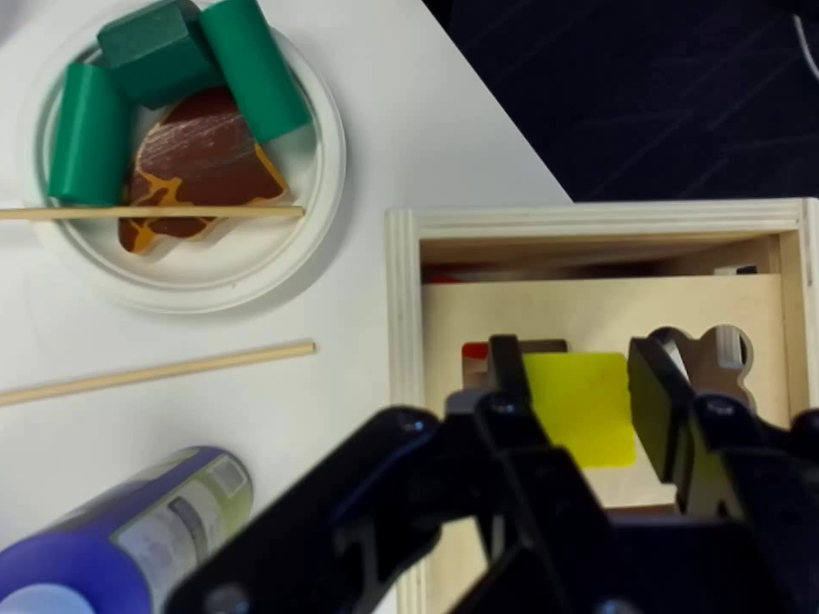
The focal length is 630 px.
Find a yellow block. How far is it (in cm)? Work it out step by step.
Location: (582, 413)
Edge pixels: (574, 353), (588, 469)
Apparent size = sqrt((588 - 574)^2 + (469 - 353)^2) = 117 px
Real size: about 3.2 cm
Distance = focal length * real size / apparent size = 630 * 3.2 / 117 = 17.2 cm
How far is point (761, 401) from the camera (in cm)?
20.4
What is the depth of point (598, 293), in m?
0.195
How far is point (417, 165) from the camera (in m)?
0.329
